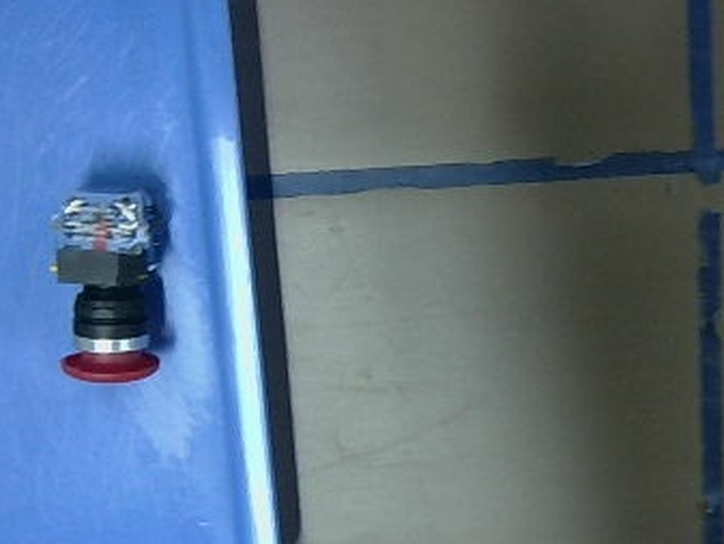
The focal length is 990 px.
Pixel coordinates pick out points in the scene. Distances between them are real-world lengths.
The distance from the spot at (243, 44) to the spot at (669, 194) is 17.3cm.
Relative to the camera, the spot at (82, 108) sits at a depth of 38.8cm.
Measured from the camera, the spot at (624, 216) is 38.5cm away.
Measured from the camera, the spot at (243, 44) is 37.9cm away.
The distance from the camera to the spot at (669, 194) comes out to 38.2cm.
